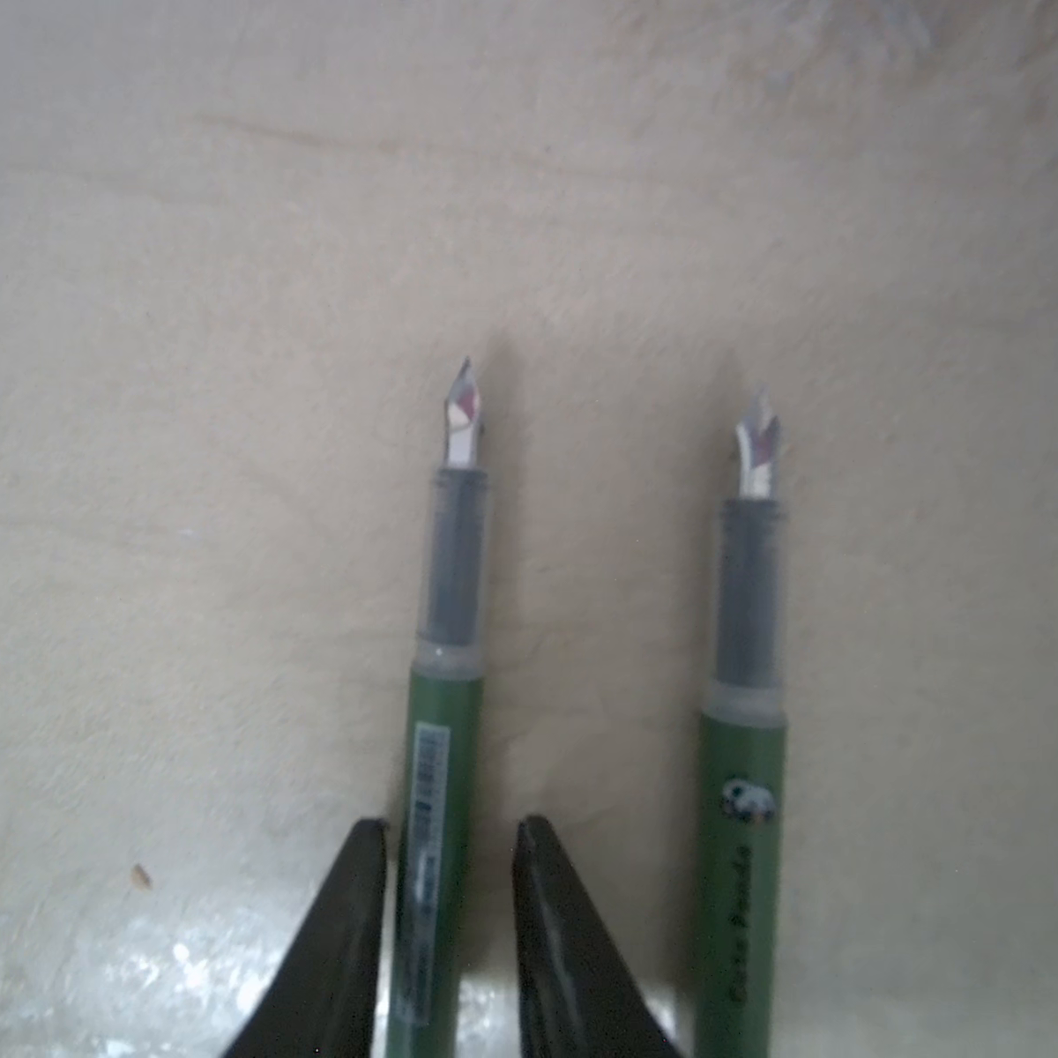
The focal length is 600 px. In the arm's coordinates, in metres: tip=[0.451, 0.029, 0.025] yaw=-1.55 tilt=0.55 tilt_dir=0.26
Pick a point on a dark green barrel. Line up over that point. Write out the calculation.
Dark green barrel: pixel (444, 733)
Going straight down, the gripper lands at: (445, 862)
Offset right in the image ≈ 0.000 m
Offset up in the image ≈ 0.020 m
Image right, in the arm's axes = (cos(yaw), sin(yaw)) = (cos(-1.55), sin(-1.55)) = (0.021, -1.000)
Image up, in the arm's axes = (-sin(yaw), cos(yaw)) = (1.000, 0.021)
Move = offset right × image right + offset up × image up = 0.000 × (0.021, -1.000) + 0.020 × (1.000, 0.021) = (0.020, 0.000) m
Target = tip + move = (0.451, 0.029) + (0.020, 0.000) = (0.471, 0.029) m
Distance to move = √(0.020² + 0.000²) = 0.02000 m
Lined up before moving (within 0.02 m)? 0.02000 ≥ 0.02, so no
